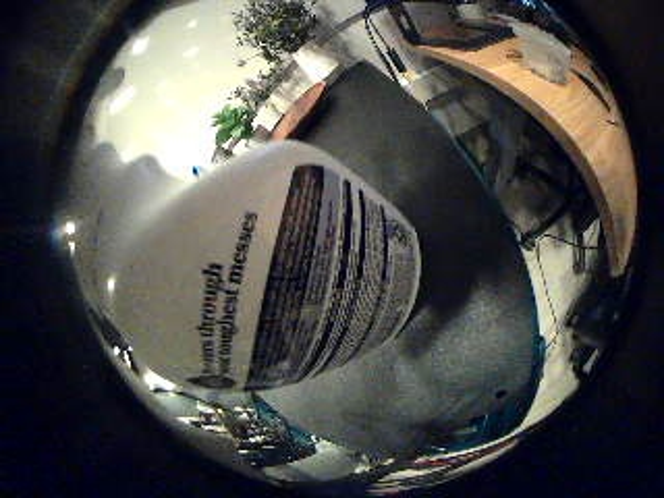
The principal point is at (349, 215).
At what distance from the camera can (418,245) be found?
10.7cm

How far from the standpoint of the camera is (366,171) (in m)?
0.18

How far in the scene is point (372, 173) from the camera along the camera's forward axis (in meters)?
0.17

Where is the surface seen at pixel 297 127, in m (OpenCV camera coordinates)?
(-0.128, -0.187, 0.324)

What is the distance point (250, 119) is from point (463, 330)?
0.67m

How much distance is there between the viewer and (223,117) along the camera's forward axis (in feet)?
1.20

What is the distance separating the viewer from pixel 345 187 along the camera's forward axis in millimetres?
64

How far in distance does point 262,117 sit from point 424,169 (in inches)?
25.80

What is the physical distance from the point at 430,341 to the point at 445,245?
0.07 meters

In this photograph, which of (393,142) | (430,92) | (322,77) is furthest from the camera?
(430,92)

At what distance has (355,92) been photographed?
29.8 cm

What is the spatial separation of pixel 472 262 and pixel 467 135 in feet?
3.28

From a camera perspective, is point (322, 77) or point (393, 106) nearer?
point (393, 106)

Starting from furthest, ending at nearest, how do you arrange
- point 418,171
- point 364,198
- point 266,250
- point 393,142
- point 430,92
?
point 430,92
point 393,142
point 418,171
point 364,198
point 266,250

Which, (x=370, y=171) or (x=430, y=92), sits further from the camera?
(x=430, y=92)

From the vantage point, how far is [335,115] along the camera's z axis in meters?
0.30

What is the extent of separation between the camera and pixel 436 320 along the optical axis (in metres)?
0.09

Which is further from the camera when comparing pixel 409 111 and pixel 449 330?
pixel 409 111

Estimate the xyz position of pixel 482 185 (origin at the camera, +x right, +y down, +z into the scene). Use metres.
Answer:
(0.102, -0.018, 0.101)

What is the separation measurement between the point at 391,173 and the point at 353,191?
0.10 metres

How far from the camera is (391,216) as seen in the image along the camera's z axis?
0.09 metres

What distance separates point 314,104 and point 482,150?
0.92 m

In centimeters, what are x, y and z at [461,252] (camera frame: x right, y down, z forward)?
(7.7, 3.1, 9.6)
